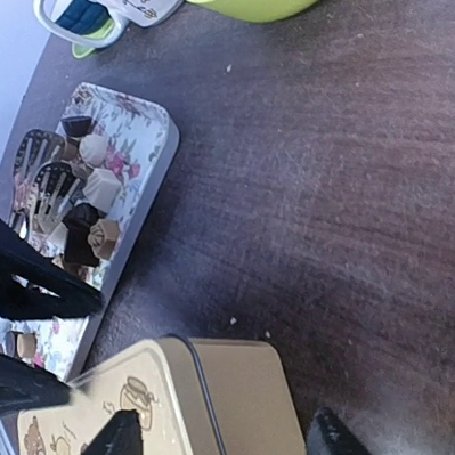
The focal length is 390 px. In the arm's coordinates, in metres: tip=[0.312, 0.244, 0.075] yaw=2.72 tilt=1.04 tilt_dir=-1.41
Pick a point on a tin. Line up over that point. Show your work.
Tin: at (200, 406)
Spot straight below the gripper: (335, 404)
Gap right in the picture ≈ -0.021 m
Gap up in the picture ≈ 0.005 m
Picture right, in the arm's axes = (cos(yaw), sin(yaw)) = (cos(2.72), sin(2.72)) = (-0.912, 0.409)
Picture up, in the arm's axes = (-sin(yaw), cos(yaw)) = (-0.409, -0.912)
Move = gap right × picture right + gap up × picture up = -0.021 × (-0.912, 0.409) + 0.005 × (-0.409, -0.912) = (0.017, -0.013) m
Goal = tip + move = (0.312, 0.244) + (0.017, -0.013) = (0.329, 0.231) m
Length of the move = √(0.017² + (-0.013)²) = 0.021 m
Lined up already (within 0.02 m)? 0.021 ≥ 0.02, so no
